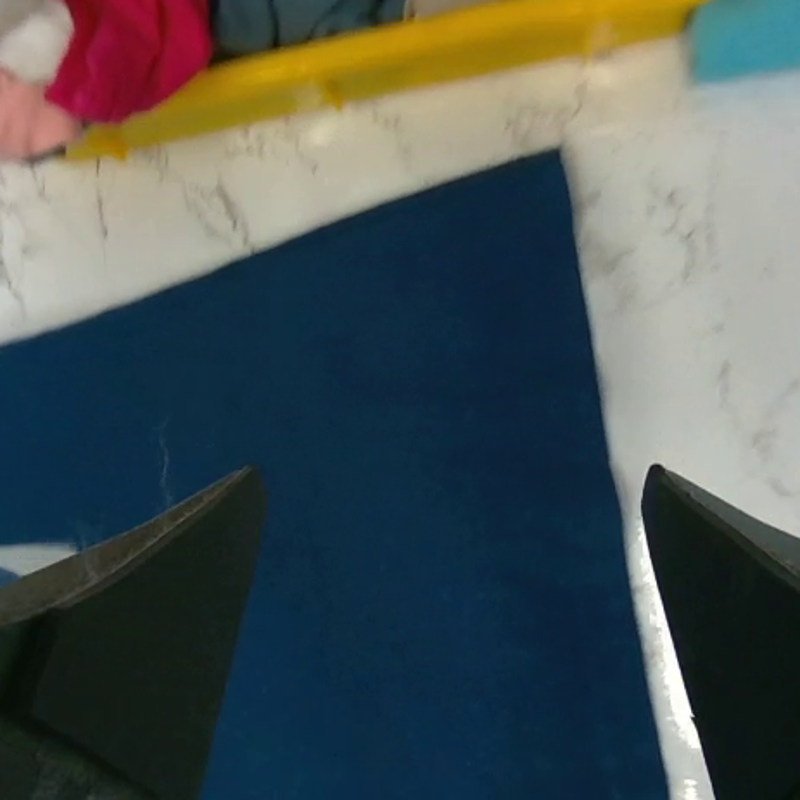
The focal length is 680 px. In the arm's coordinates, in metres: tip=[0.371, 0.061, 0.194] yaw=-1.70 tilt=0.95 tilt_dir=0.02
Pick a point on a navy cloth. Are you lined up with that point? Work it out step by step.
Navy cloth: pixel (438, 652)
Going straight down, the gripper lands at: (531, 460)
Offset right in the image ~ -0.047 m
Offset up in the image ~ -0.095 m
Image right, in the arm's axes = (cos(yaw), sin(yaw)) = (cos(-1.70), sin(-1.70)) = (-0.129, -0.992)
Image up, in the arm's axes = (-sin(yaw), cos(yaw)) = (0.992, -0.129)
Move = offset right * image right + offset up * image up = -0.047 * (-0.129, -0.992) + (-0.095) * (0.992, -0.129) = (-0.088, 0.059) m
Goal = tip + move = (0.371, 0.061) + (-0.088, 0.059) = (0.283, 0.120) m
Length of the move = sqrt((-0.088)**2 + 0.059**2) = 0.106 m
Lined up (within 0.02 m)? 0.106 >= 0.02, so no
